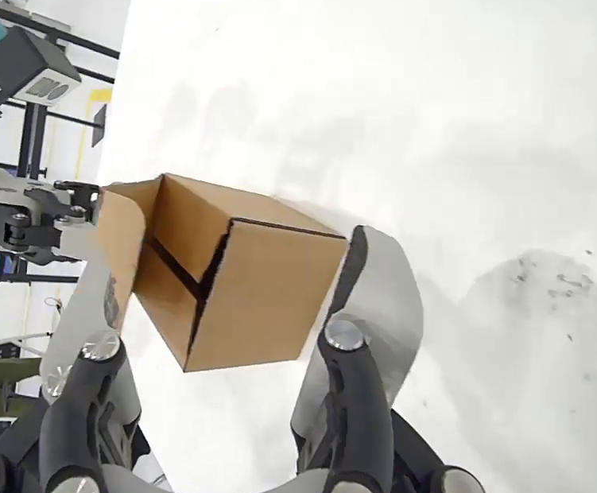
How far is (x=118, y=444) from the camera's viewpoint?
7.4 centimetres

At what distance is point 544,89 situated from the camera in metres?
0.16

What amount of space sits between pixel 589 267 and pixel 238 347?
0.506 feet

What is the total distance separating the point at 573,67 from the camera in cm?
15.2

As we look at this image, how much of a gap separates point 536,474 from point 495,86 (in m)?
0.15

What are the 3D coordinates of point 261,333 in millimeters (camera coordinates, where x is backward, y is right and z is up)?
(-209, -23, -48)

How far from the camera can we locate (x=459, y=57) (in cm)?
18.4

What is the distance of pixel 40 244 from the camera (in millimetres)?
211

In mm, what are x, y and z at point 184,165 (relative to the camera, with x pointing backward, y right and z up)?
(-373, -120, 80)

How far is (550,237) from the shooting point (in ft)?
0.51

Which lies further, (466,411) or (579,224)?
(466,411)

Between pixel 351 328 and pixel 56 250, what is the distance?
0.21 meters

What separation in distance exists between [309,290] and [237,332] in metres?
0.05

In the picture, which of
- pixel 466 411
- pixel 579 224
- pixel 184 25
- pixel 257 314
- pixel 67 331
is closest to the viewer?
pixel 67 331

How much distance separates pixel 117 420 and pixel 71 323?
0.099 feet

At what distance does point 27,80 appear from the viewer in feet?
0.66

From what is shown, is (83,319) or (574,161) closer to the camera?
(83,319)

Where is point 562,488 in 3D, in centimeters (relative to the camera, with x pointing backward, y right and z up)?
(-14.4, 9.3, -8.6)

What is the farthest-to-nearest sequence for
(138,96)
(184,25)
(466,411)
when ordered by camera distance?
1. (138,96)
2. (184,25)
3. (466,411)

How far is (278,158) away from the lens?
271 mm

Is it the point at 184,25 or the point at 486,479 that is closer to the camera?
the point at 486,479

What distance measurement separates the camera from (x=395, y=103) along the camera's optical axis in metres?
0.21

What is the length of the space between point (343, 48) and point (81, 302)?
211 millimetres
